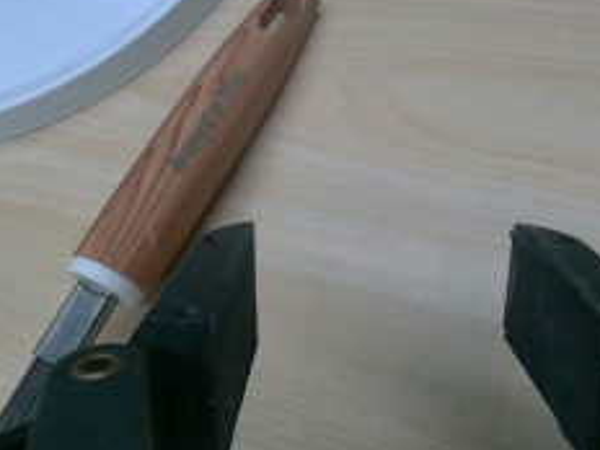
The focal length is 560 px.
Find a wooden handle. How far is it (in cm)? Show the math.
Location: (140, 231)
Endpoints: (172, 111), (238, 152)
Span in pixels = √((238 − 172)² + (152 − 111)²) = 78 px
Real span ≈ 2.2 cm
Distance from the camera = focal length × real span / span in pixels = 560 × 2.2 / 78 = 15.8 cm
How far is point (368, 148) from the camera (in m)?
0.168
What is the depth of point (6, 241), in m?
0.179
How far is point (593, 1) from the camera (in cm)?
17.8
